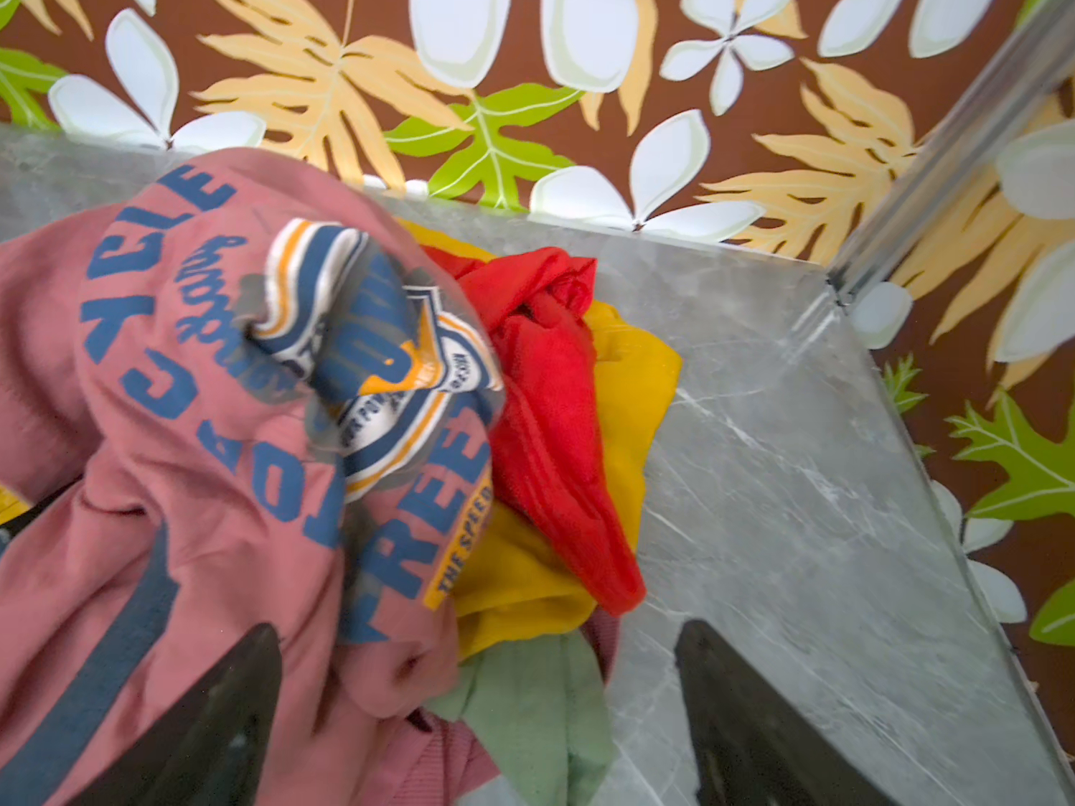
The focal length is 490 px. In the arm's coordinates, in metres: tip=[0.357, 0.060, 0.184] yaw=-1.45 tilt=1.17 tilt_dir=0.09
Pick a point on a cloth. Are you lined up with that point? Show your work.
Cloth: at (273, 448)
Going straight down, the gripper lands at: (440, 737)
Gap right in the image ≈ -0.058 m
Gap up in the image ≈ 0.058 m
Image right, in the arm's axes = (cos(yaw), sin(yaw)) = (cos(-1.45), sin(-1.45)) = (0.121, -0.993)
Image up, in the arm's axes = (-sin(yaw), cos(yaw)) = (0.993, 0.121)
Move = gap right · image right + gap up · image up = -0.058 · (0.121, -0.993) + 0.058 · (0.993, 0.121) = (0.051, 0.065) m
Goal = tip + move = (0.357, 0.060) + (0.051, 0.065) = (0.408, 0.125) m
Distance to move = √(0.051² + 0.065²) = 0.083 m
Lined up (within 0.02 m)? 0.083 ≥ 0.02, so no
